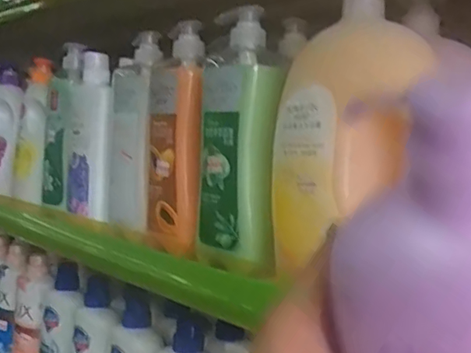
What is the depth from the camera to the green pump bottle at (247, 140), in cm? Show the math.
Opposite edges: (248, 5), (233, 270)
Actual size across the view ≈ 25.2 cm
Apparent size = √((248 - 233)² + (270 - 5)²) = 265 px
Focal length ≈ 550 px
Depth = focal length · actual size / apparent size = 550 · 25.2 / 265 = 52.3 cm
